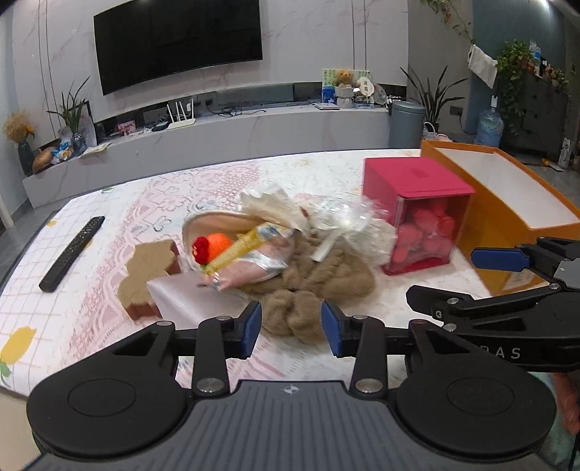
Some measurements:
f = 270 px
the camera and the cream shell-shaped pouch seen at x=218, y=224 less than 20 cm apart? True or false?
false

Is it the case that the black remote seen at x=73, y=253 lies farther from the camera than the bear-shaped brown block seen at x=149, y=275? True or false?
true

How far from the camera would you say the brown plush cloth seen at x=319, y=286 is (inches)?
about 11.0 in

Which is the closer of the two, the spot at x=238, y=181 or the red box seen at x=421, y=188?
the red box seen at x=421, y=188

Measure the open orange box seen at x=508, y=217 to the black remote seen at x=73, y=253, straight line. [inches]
about 27.4 in

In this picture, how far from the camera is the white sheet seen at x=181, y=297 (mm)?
about 266 mm

